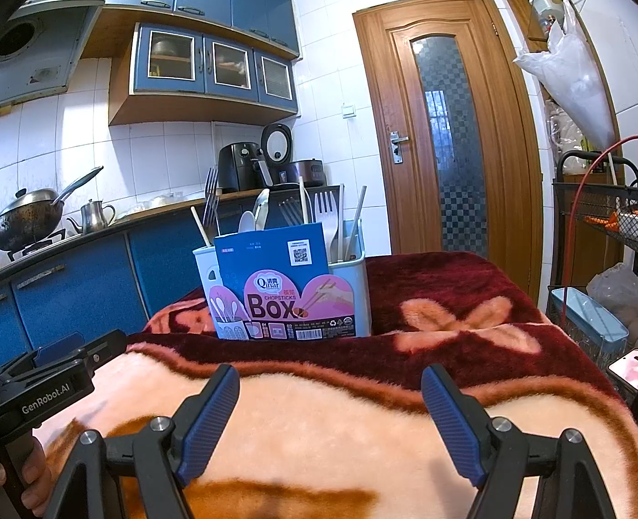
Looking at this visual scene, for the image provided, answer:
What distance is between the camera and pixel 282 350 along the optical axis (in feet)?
0.86

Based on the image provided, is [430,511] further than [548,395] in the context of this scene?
No

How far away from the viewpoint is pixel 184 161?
130.6 centimetres

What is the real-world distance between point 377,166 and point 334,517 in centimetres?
157.8

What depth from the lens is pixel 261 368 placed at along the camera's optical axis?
23.3 cm

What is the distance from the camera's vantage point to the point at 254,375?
0.732ft

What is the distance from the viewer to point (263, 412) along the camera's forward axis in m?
0.18

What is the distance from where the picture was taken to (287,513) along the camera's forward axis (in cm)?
9.5

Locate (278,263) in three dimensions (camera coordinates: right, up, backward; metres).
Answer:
(-0.039, -0.003, -0.267)

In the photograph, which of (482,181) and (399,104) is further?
(399,104)

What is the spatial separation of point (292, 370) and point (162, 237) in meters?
0.71

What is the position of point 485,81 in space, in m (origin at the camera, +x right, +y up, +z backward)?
(0.821, 0.947, -1.030)

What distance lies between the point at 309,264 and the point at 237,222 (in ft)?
2.67

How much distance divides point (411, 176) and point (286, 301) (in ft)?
4.35

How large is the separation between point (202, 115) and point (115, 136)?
19.07 inches

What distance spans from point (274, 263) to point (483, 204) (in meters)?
1.34

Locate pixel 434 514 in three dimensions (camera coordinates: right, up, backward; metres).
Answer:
(0.053, -0.115, -0.080)

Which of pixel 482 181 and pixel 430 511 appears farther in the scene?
pixel 482 181

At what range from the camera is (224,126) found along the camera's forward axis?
150.2 centimetres

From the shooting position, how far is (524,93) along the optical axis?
937 millimetres

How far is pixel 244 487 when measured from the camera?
0.11m

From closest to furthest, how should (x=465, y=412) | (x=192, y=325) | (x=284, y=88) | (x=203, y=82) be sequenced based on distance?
1. (x=465, y=412)
2. (x=192, y=325)
3. (x=203, y=82)
4. (x=284, y=88)

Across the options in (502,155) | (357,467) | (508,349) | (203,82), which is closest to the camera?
(357,467)
